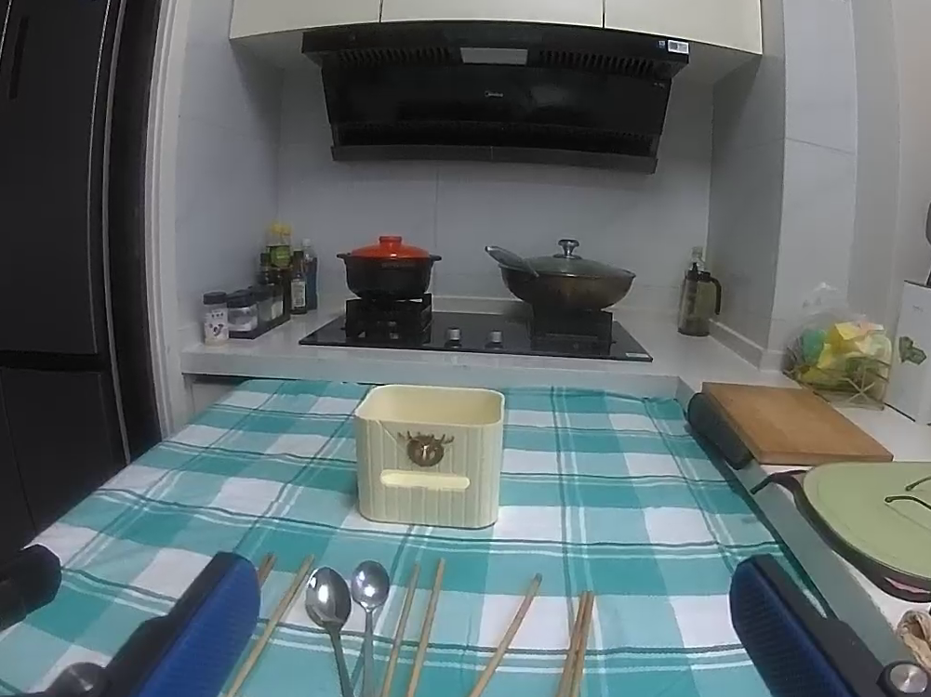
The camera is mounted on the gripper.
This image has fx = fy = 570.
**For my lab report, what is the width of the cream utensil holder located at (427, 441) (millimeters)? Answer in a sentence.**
The real width of the cream utensil holder located at (427, 441) is roughly 157 mm.

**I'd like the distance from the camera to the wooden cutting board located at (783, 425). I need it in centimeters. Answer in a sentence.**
The camera is separated from the wooden cutting board located at (783, 425) by 75.3 cm.

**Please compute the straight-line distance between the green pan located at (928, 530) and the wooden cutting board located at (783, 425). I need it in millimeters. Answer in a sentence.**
The wooden cutting board located at (783, 425) lies at a distance from the green pan located at (928, 530) of about 312 mm.

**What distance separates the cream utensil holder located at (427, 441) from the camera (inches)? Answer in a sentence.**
The range from the camera to the cream utensil holder located at (427, 441) is 23.6 in.

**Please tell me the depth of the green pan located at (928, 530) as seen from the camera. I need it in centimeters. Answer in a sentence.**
The z-distance from the camera to the green pan located at (928, 530) is 45.8 cm.

